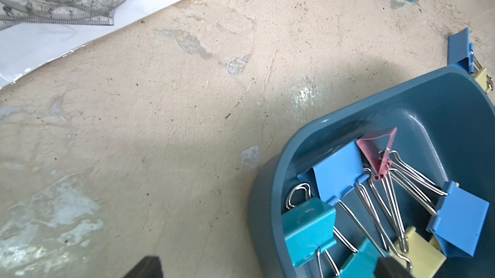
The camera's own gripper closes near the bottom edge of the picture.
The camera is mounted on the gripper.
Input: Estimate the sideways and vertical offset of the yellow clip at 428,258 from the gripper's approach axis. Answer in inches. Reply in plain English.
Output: Aligning the claw with the yellow clip at 428,258 in the end effector's frame takes 4.9 in to the right and 3.9 in down.
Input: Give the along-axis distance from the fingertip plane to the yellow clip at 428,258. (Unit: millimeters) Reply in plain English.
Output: Moving straight along its axis, the tool tip reaches the level of the yellow clip at 428,258 after 80 mm.
